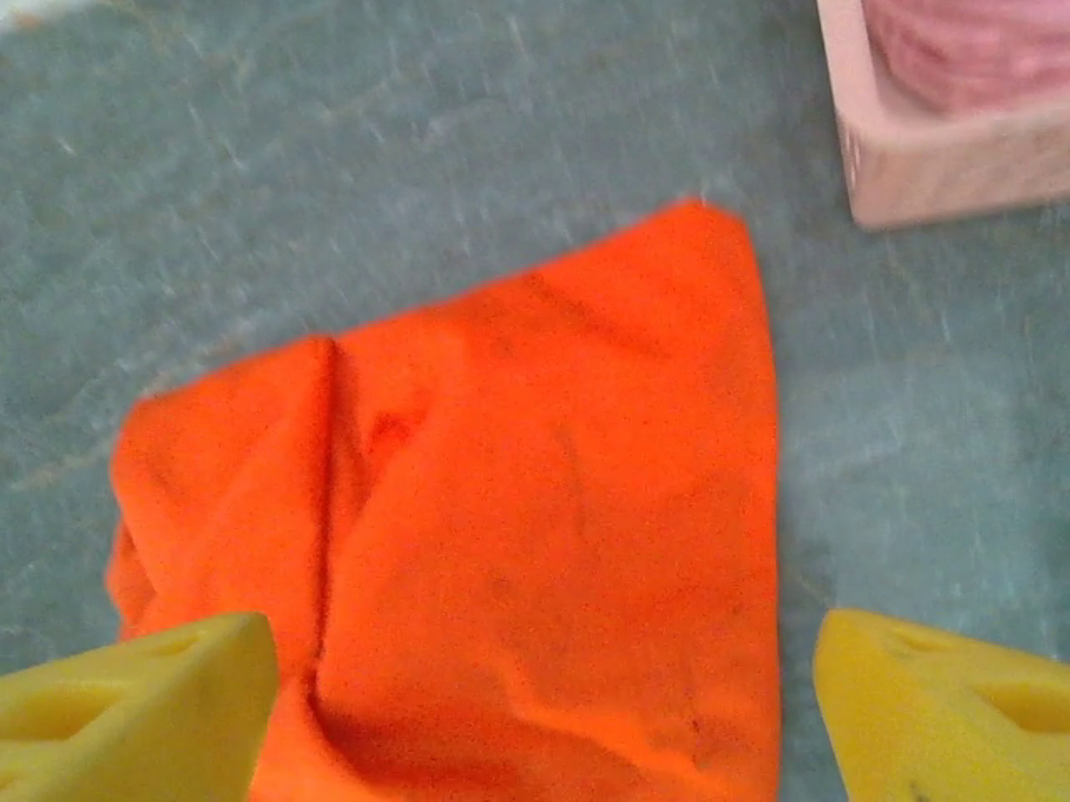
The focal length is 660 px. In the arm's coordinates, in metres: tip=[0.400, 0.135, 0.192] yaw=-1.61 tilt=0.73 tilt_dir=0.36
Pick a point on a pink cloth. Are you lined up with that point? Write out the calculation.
Pink cloth: at (963, 54)
Spot straight below the gripper: (686, 574)
Offset right in the picture ≈ 0.106 m
Offset up in the picture ≈ 0.177 m
Picture right, in the arm's axes = (cos(yaw), sin(yaw)) = (cos(-1.61), sin(-1.61)) = (-0.039, -0.999)
Picture up, in the arm's axes = (-sin(yaw), cos(yaw)) = (0.999, -0.039)
Move = offset right × picture right + offset up × picture up = 0.106 × (-0.039, -0.999) + 0.177 × (0.999, -0.039) = (0.173, -0.113) m
Target = tip + move = (0.400, 0.135) + (0.173, -0.113) = (0.573, 0.022) m
Distance to move = √(0.173² + (-0.113)²) = 0.207 m
Lined up (within 0.02 m)? 0.207 ≥ 0.02, so no
